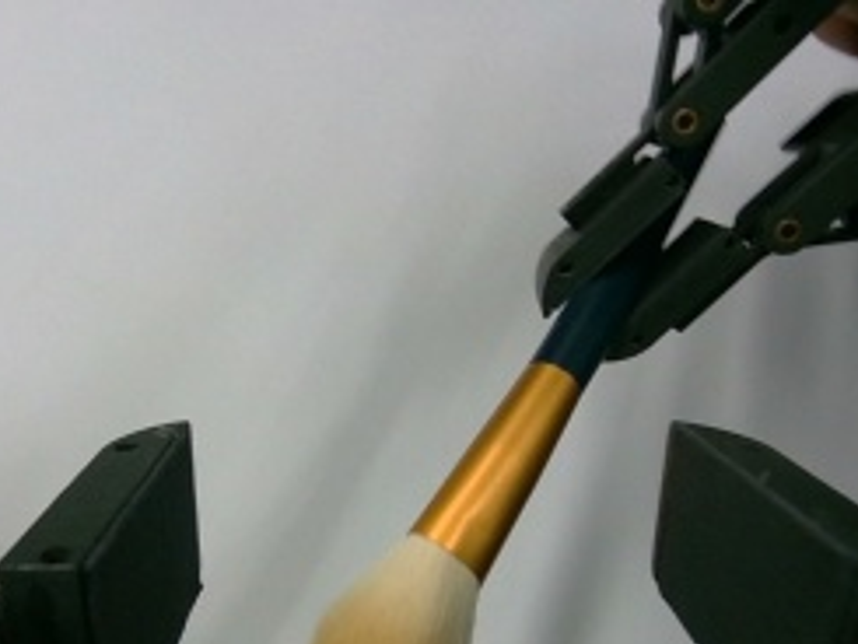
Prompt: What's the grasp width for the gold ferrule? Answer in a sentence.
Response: To grasp the gold ferrule, the gripper must open about 0.5 in.

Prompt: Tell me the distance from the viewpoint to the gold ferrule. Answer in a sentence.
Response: The distance between the lens and the gold ferrule is 5.1 in.

